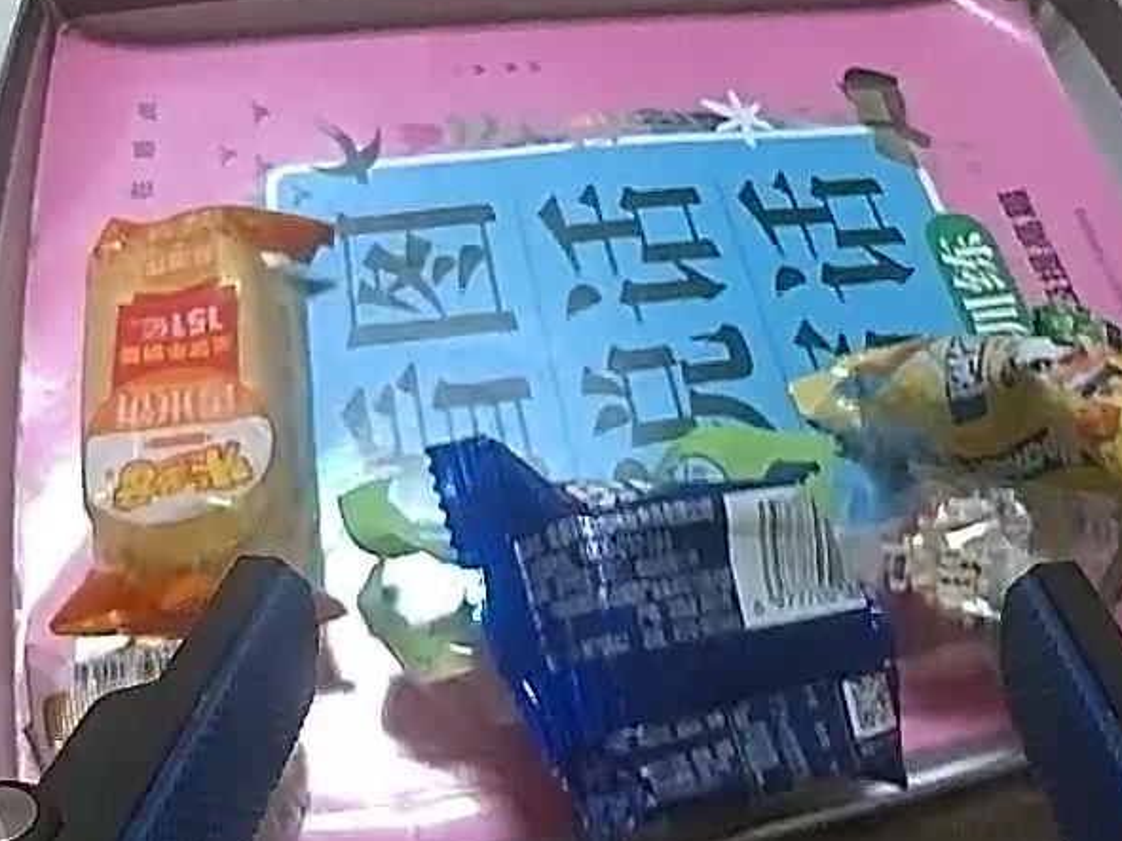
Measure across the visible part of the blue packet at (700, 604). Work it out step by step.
Physical size ~ 5.8 cm
Opposite edges: (489, 656), (842, 571)
Size in the image = sqrt((842 - 489)**2 + (656 - 571)**2) = 363 px
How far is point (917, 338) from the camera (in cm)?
25.7
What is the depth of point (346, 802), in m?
0.185
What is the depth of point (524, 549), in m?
0.171
